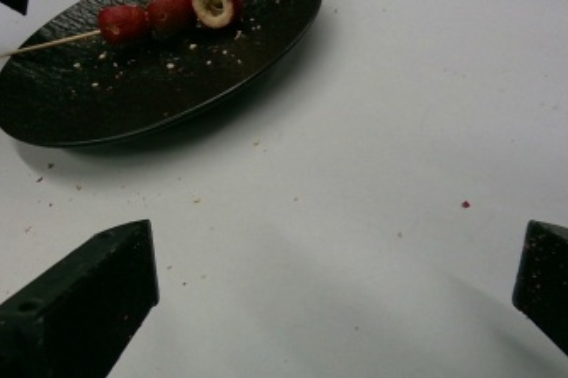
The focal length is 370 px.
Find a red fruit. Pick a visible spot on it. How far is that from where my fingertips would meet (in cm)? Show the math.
Where the fingertips would meet: at (329, 225), depth ≈ 11.2 cm
Red fruit: at (124, 26), depth ≈ 22.4 cm
Ahead = object depth - fingertip depth = 22.4 - 11.2 = 11.2 cm
Right of the fingertips ≈ -11.6 cm
Down from the fingertips ≈ -11.5 cm
Distance = √(ahead² + right² + down²) = √(11.2² + (-11.6)² + (-11.5)²) = 19.8 cm
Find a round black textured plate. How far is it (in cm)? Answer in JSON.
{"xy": [87, 91], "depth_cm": 22.0}
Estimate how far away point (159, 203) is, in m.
0.167
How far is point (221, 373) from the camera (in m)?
0.115
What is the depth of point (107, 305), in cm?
7.0
